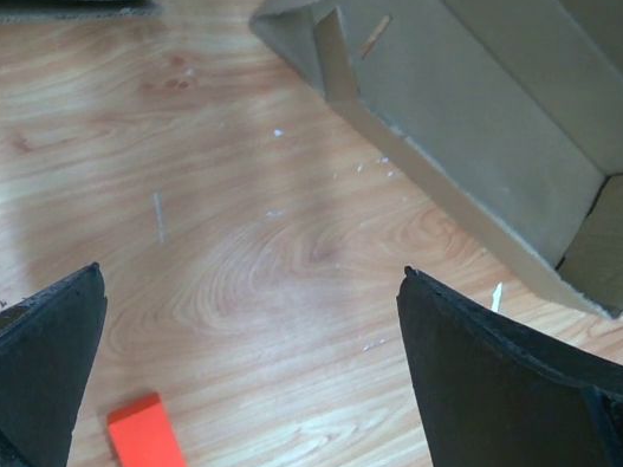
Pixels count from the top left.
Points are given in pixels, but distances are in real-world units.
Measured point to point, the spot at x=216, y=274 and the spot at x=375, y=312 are 3 inches apart.
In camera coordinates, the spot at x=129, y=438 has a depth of 8 inches.
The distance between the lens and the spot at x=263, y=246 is 10 inches.
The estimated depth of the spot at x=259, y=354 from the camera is 10 inches.
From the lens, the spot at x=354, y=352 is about 11 inches away.
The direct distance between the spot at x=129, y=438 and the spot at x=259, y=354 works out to 3 inches.
